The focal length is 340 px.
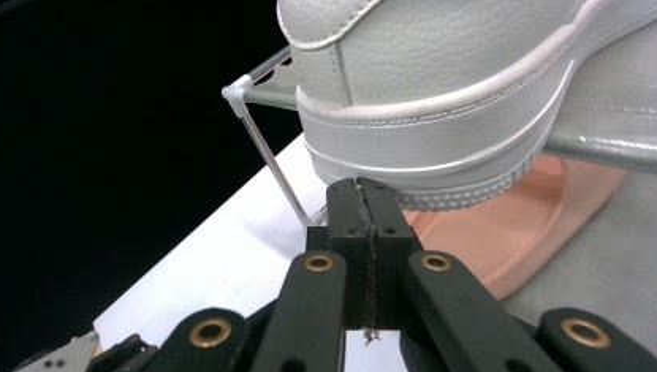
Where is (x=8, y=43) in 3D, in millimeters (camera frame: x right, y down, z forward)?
(-705, -314, 748)

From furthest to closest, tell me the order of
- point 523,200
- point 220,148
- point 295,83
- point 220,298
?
point 220,148
point 220,298
point 523,200
point 295,83

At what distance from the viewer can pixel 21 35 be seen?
0.757 m

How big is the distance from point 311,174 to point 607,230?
33.2 cm

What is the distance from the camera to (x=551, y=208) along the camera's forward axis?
283 millimetres

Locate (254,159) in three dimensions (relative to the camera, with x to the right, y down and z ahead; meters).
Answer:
(-0.261, -0.094, 1.204)

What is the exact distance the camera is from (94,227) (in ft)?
3.039

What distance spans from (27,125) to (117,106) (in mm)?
197

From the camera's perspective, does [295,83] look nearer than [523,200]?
Yes

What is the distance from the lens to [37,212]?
839 mm

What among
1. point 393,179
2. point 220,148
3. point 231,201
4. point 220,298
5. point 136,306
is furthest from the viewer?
point 220,148

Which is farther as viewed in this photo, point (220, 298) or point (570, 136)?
point (220, 298)

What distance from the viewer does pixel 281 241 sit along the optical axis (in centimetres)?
41.4

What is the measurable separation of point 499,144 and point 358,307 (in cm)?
5.9

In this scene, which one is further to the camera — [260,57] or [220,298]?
[260,57]

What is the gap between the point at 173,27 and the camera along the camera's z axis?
95.6 cm

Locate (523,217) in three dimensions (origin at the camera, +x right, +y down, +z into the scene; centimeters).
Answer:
(16.1, 2.6, 28.4)

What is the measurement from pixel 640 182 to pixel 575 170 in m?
0.074

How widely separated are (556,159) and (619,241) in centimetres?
8.5

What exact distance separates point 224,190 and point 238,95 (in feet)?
2.960

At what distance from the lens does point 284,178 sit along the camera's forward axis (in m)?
0.368

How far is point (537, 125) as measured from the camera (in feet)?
0.326

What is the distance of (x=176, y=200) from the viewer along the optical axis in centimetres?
105.8
